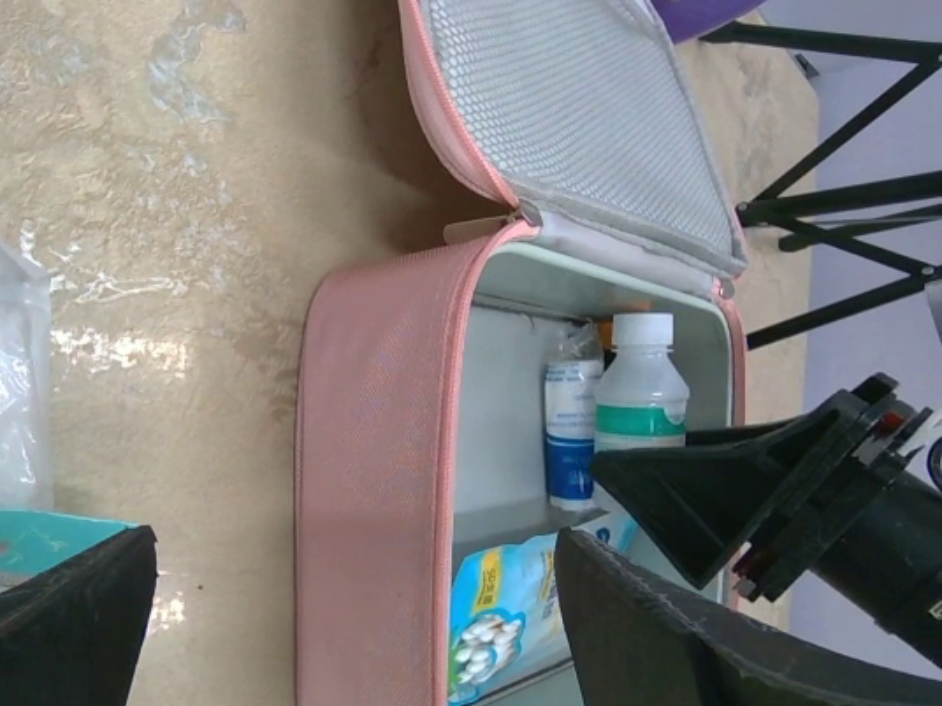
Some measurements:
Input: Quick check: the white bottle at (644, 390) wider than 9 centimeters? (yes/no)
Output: No.
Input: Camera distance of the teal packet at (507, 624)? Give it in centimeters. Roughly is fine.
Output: 33 centimeters.
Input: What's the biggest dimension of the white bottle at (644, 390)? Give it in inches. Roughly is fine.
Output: 3 inches.
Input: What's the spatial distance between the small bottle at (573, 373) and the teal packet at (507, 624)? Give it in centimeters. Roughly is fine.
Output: 13 centimeters.
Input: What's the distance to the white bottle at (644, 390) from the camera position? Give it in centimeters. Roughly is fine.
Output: 33 centimeters.
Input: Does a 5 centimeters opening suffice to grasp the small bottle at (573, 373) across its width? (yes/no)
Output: Yes.
